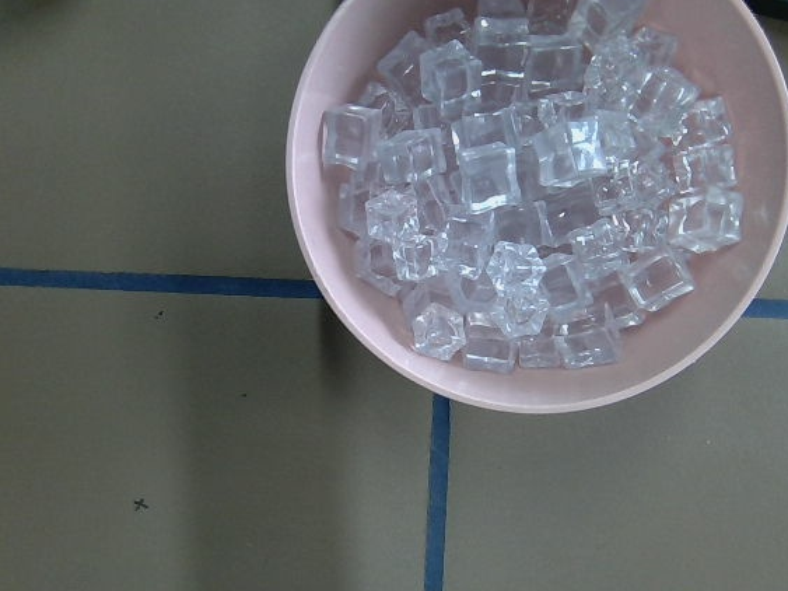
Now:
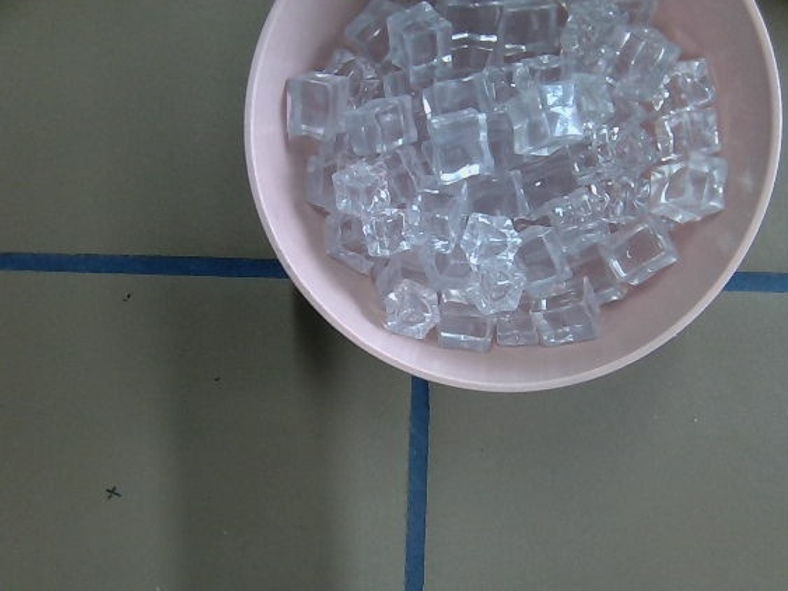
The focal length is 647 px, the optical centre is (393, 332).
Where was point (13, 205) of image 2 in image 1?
[50, 224]
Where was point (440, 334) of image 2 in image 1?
[465, 355]
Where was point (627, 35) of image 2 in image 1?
[649, 75]
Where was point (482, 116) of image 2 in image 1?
[510, 151]
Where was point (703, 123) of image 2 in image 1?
[720, 159]
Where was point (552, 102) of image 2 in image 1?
[577, 137]
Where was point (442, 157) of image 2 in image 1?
[472, 188]
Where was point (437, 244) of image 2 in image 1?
[465, 270]
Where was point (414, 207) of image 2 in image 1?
[443, 235]
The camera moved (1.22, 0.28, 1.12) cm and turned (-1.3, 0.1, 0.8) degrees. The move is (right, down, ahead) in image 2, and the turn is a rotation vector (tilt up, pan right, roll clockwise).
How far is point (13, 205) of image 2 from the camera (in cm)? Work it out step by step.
Match in image 1: (50, 224)
Lens distortion: small
With the camera's turn undone = (50, 224) rotated by (1.3, -0.1, -0.8) degrees = (46, 214)
Disparity in x = 46 − 13 = 33 px
Pixels from centre = 46 − 393 = -347 px
Depth = (focal length × move right − pixels from centre × move ahead) / disparity = (647 × 1.22 − (-347) × 1.12) / 33 = (789.34 − (-388.64)) / 33 = 1177.98 / 33 = 35.7 cm
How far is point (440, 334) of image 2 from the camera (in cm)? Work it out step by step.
Match in image 1: (465, 355)
Lens distortion: small
With the camera's turn undone = (465, 355) rotated by (1.3, -0.1, -0.8) degrees = (464, 339)
Disparity in x = 464 − 440 = 24 px
Pixels from centre = 464 − 393 = 71 px
Depth = (focal length × move right − pixels from centre × move ahead) / disparity = (647 × 1.22 − 71 × 1.12) / 24 = (789.34 − 79.52) / 24 = 709.82 / 24 = 29.6 cm
